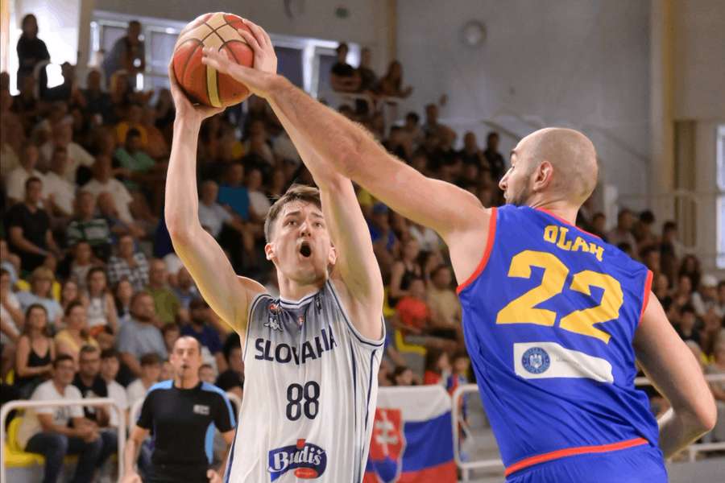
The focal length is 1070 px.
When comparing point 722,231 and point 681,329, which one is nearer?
point 681,329

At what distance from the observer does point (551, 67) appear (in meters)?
17.5

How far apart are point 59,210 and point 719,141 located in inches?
408

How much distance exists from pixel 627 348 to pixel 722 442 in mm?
8719

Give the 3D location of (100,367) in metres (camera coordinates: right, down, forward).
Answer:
(-2.09, 1.00, 8.55)

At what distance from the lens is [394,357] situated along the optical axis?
34.7ft

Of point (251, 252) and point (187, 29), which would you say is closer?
point (187, 29)

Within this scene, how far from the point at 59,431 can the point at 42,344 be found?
0.84 m

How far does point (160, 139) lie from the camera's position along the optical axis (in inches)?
473

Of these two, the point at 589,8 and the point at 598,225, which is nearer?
the point at 598,225

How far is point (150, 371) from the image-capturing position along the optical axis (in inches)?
342

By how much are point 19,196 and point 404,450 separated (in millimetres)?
4468

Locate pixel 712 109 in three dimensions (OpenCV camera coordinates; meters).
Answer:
(5.29, -2.00, 16.23)

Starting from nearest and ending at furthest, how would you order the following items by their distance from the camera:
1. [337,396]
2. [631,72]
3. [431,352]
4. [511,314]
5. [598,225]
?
[511,314] → [337,396] → [431,352] → [598,225] → [631,72]

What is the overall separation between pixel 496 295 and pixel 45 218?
7.81 meters

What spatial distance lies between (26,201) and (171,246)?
145 cm

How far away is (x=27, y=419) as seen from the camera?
7.85 m

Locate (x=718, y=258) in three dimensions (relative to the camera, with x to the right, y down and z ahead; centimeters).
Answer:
(533, 25, 1605)

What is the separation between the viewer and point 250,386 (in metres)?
3.62

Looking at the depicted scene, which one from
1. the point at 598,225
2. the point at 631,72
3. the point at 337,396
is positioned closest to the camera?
the point at 337,396

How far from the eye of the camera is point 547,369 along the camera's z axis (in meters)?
2.85

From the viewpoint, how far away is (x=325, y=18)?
1769 cm

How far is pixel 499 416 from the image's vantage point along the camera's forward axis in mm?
2926
